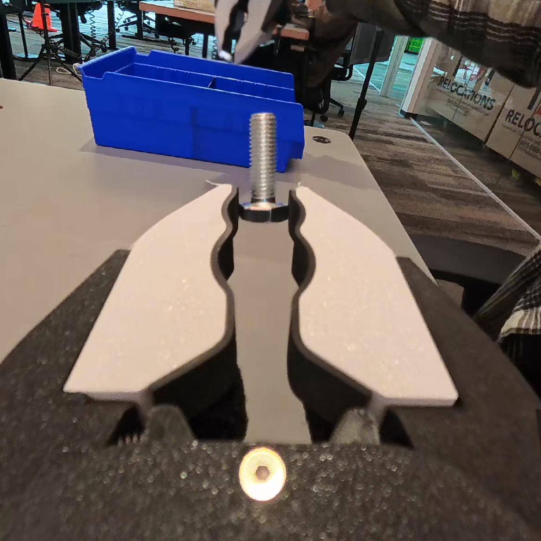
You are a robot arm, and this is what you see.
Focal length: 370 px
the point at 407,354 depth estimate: 2.9 inches.
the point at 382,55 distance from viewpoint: 65.2 inches.
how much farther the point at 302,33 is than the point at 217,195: 54.9 inches.
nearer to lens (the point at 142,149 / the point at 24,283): The point at 24,283.
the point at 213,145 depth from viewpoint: 19.1 inches.
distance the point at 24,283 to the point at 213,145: 11.5 inches.
